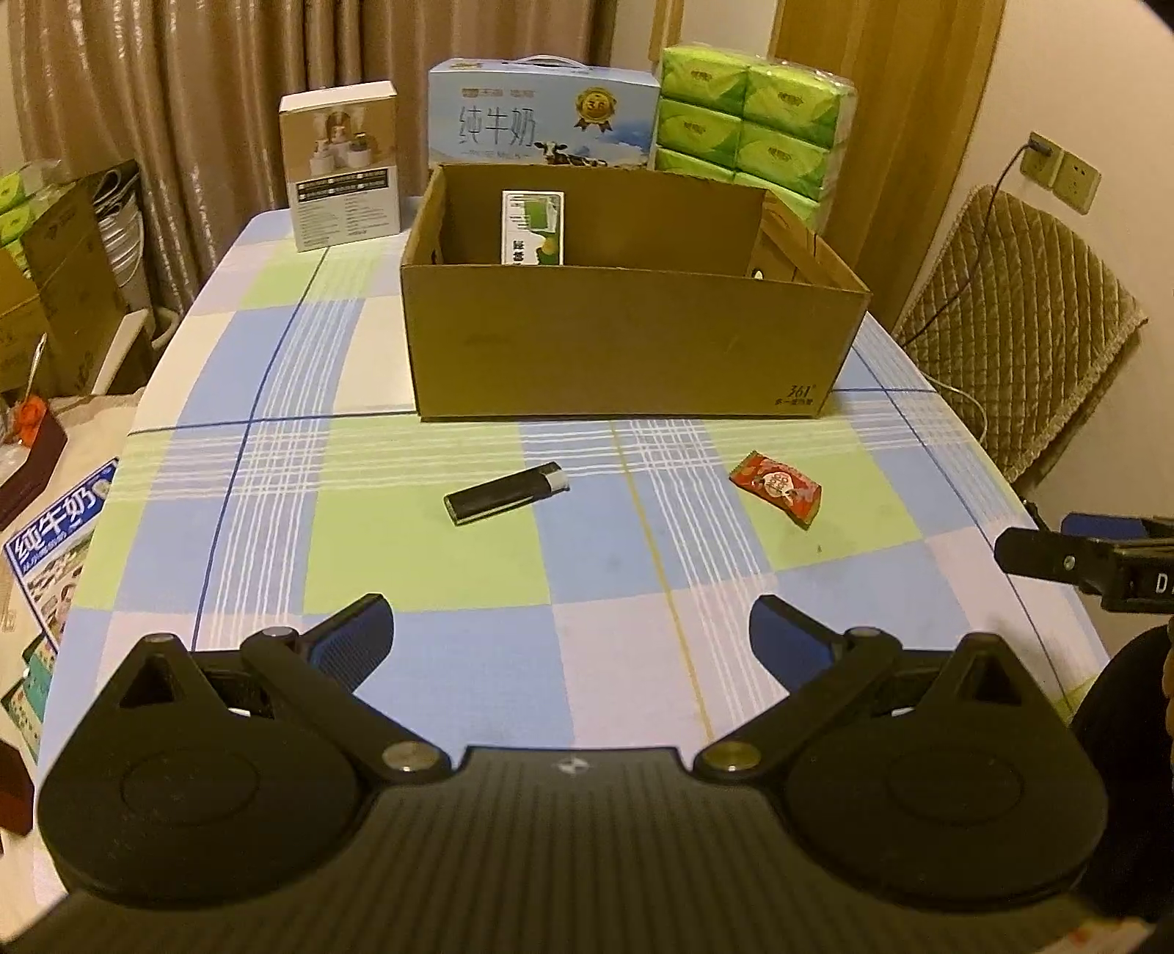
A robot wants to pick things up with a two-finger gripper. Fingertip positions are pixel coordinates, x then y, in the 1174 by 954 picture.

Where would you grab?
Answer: [[765, 525], [801, 464]]

